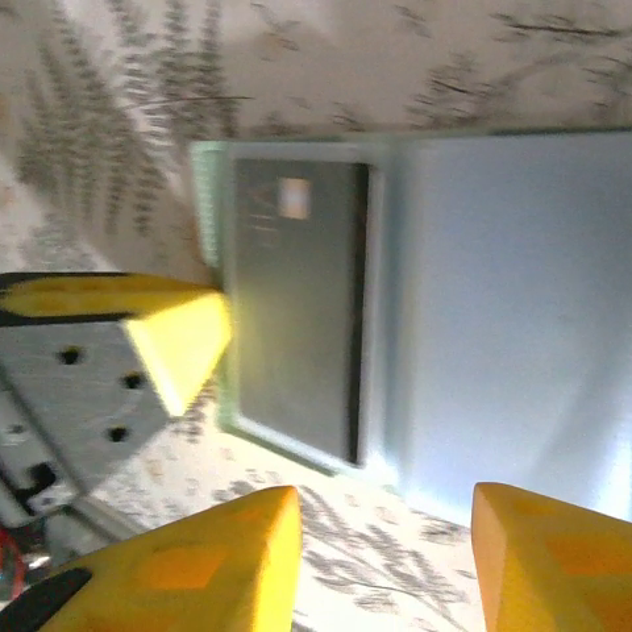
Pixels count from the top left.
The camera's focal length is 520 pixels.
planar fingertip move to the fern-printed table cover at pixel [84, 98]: 12 centimetres left / 6 centimetres up
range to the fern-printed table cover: 21 centimetres
